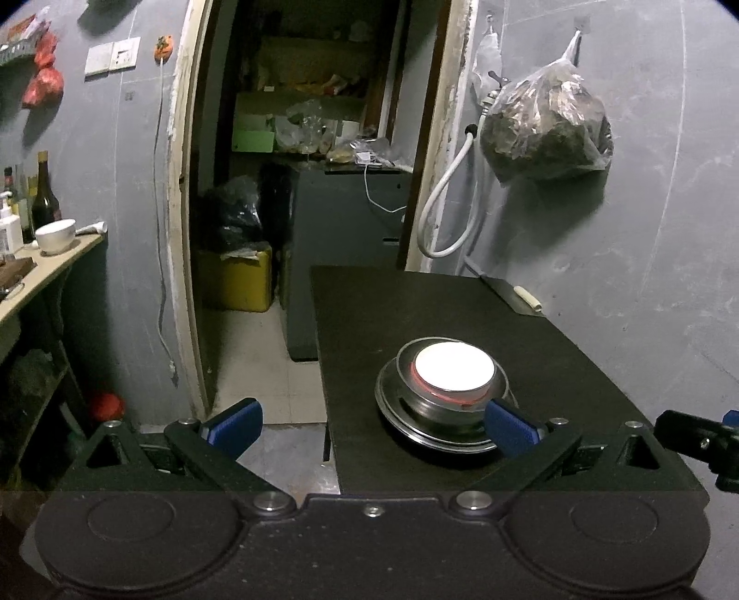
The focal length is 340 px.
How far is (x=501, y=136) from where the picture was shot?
558mm

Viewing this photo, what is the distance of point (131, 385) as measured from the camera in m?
0.98

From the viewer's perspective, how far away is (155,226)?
779 millimetres

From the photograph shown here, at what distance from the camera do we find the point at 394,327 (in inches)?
21.12

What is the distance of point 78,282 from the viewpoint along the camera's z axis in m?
0.76

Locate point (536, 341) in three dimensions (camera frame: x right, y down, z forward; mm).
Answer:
(289, 44, 569)

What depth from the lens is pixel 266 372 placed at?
1484 millimetres

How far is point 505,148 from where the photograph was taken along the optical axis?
22.19 inches

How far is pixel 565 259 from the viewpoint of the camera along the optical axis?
61.4cm

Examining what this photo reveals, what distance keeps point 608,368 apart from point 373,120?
188.8 centimetres

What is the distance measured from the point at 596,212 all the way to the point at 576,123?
17.6 centimetres

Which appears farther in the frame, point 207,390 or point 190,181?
point 207,390

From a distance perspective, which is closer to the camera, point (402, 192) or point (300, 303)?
point (402, 192)

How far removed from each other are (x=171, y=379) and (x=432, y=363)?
3.327 feet

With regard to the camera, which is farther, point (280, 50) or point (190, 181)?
point (280, 50)

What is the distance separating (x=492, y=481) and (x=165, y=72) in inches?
39.39

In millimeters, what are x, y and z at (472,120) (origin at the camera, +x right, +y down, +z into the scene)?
(273, -543, 816)

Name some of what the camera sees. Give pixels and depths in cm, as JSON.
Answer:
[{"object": "plate", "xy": [392, 416], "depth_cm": 32.4}, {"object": "black desk", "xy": [392, 314], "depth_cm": 57.4}, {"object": "metal bowl", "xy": [427, 404], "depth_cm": 31.8}, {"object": "white bowl", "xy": [455, 369], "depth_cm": 34.2}, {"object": "pale handle", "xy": [526, 298], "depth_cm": 70.7}, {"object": "looped white hose", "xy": [422, 224], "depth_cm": 83.3}]
